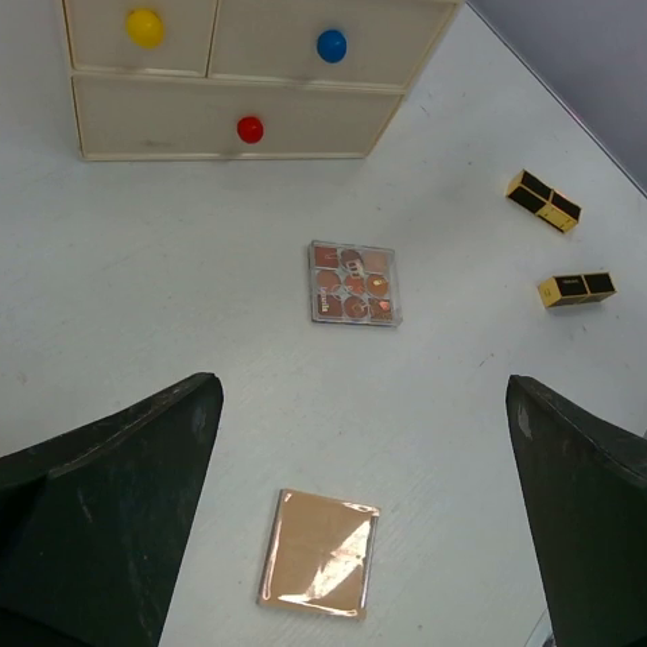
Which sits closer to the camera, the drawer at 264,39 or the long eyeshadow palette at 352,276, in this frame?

In the depth comparison of the drawer at 264,39 and the long eyeshadow palette at 352,276, the closer one is the drawer.

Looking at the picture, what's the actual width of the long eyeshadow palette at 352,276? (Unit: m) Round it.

The long eyeshadow palette at 352,276 is roughly 0.07 m across.

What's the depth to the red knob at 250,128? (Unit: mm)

Seen from the camera, the red knob at 250,128 lies at a depth of 382 mm.

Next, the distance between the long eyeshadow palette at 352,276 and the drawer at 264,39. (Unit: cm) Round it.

Measured point to point, the long eyeshadow palette at 352,276 and the drawer at 264,39 are 17 cm apart.

